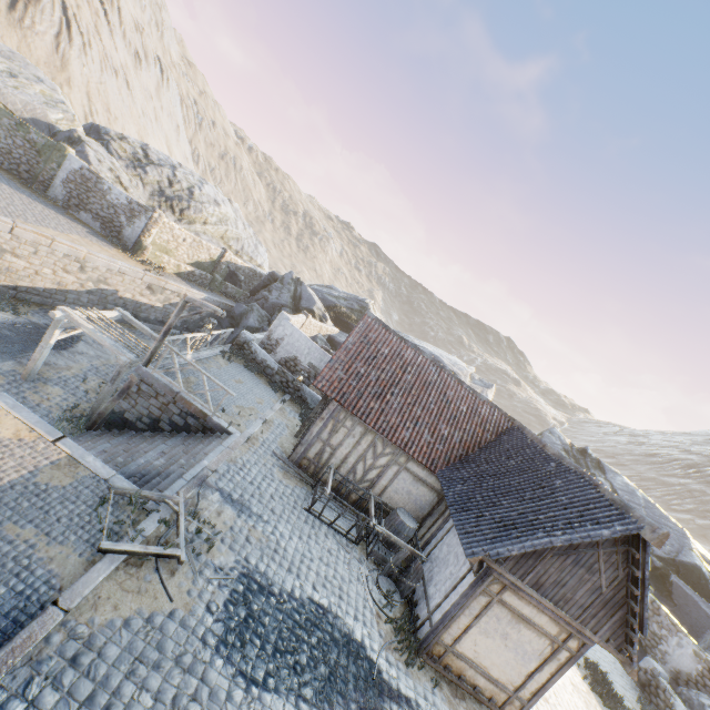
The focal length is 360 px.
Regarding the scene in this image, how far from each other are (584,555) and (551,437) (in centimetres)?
2274

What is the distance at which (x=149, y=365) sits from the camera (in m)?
12.1

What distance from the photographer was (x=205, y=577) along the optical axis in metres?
7.11

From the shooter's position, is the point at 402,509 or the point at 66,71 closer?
the point at 402,509

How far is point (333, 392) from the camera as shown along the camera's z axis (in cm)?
1237

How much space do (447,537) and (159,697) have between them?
27.0 ft

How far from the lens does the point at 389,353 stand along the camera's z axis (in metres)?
14.2

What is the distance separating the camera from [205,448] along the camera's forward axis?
10.9m

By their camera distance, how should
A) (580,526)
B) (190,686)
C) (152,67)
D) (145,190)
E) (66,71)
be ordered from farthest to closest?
(152,67), (66,71), (145,190), (580,526), (190,686)

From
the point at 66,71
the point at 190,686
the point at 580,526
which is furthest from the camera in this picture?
the point at 66,71

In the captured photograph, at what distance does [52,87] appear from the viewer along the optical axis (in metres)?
26.2

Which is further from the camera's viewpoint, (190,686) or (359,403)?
(359,403)

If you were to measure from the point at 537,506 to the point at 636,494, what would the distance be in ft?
69.5

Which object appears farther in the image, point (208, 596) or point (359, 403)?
point (359, 403)

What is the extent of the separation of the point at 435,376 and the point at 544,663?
8986 mm

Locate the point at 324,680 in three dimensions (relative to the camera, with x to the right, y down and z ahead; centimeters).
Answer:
(-59, 626, 683)

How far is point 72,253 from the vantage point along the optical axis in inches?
685

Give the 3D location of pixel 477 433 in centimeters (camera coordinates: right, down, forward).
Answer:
(482, 308, 1396)

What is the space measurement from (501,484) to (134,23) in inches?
3928

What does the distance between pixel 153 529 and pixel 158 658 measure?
2.32 meters

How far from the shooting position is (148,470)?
373 inches

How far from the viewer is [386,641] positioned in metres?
8.57

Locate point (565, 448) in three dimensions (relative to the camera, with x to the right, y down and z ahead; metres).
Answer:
(16.29, 7.27, 27.52)
